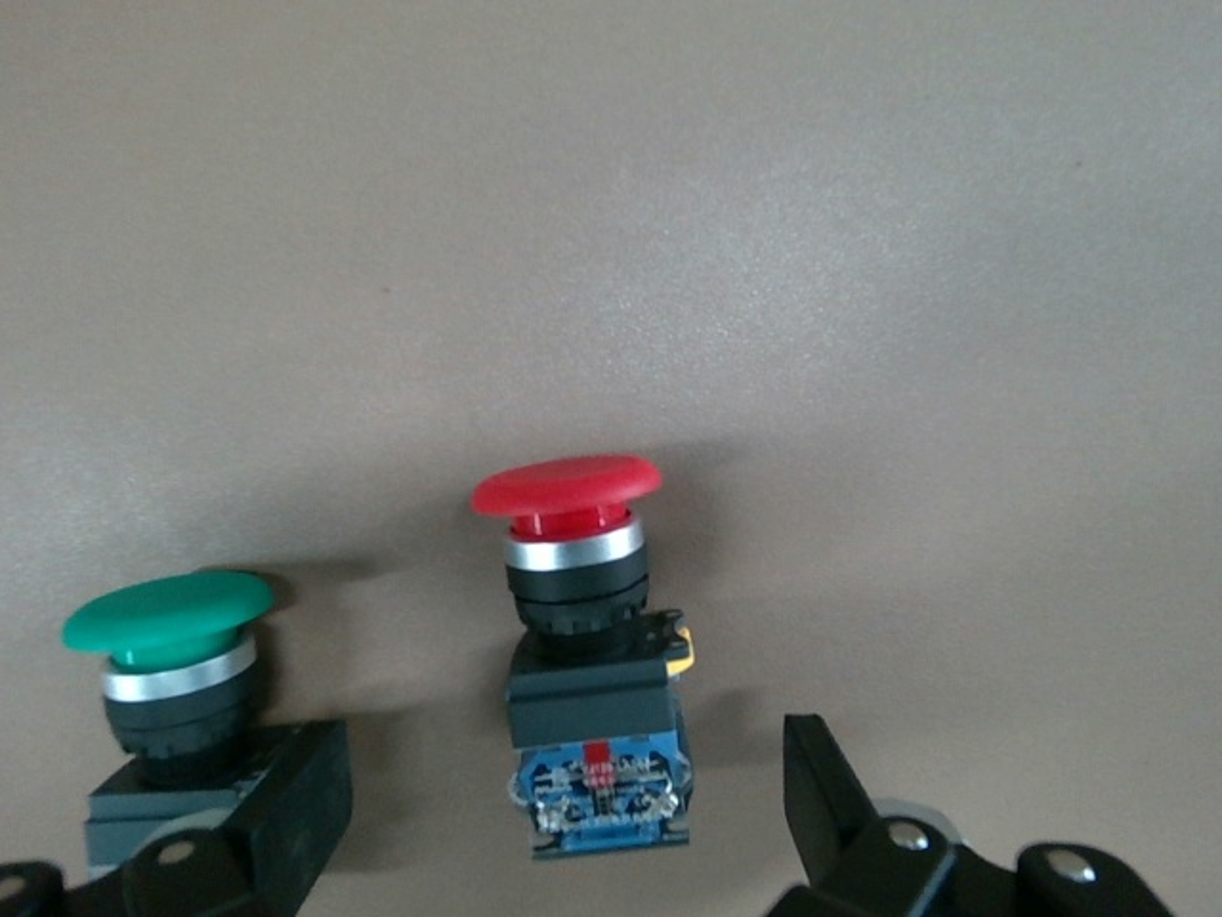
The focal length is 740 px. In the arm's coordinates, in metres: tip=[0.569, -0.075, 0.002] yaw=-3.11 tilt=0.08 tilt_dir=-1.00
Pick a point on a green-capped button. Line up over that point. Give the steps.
Green-capped button: at (176, 621)
Spot straight below the gripper: (566, 730)
Offset right in the picture: about -0.080 m
Offset up in the picture: about 0.029 m
Picture right, in the arm's axes = (cos(yaw), sin(yaw)) = (cos(-3.11), sin(-3.11)) = (-1.000, -0.032)
Picture up, in the arm's axes = (-sin(yaw), cos(yaw)) = (0.032, -1.000)
Move = offset right * picture right + offset up * picture up = -0.080 * (-1.000, -0.032) + 0.029 * (0.032, -1.000) = (0.081, -0.026) m
New position = tip + move = (0.569, -0.075) + (0.081, -0.026) = (0.650, -0.101) m
Length of the move = sqrt(0.081^2 + (-0.026)^2) = 0.085 m
Already lined up (within 0.02 m)? 0.085 >= 0.02, so no
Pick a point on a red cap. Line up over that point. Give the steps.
Red cap: at (566, 497)
Spot straight below the gripper: (566, 730)
Offset right in the picture: about 0.002 m
Offset up in the picture: about 0.054 m
Picture right, in the arm's axes = (cos(yaw), sin(yaw)) = (cos(-3.11), sin(-3.11)) = (-1.000, -0.032)
Picture up, in the arm's axes = (-sin(yaw), cos(yaw)) = (0.032, -1.000)
Move = offset right * picture right + offset up * picture up = 0.002 * (-1.000, -0.032) + 0.054 * (0.032, -1.000) = (0.000, -0.054) m
New position = tip + move = (0.569, -0.075) + (0.000, -0.054) = (0.569, -0.129) m
Length of the move = sqrt(0.000^2 + (-0.054)^2) = 0.054 m
Already lined up (within 0.02 m)? 0.054 >= 0.02, so no
